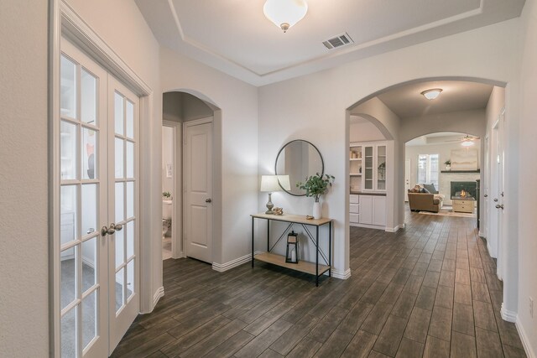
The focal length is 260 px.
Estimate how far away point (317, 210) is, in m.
3.348
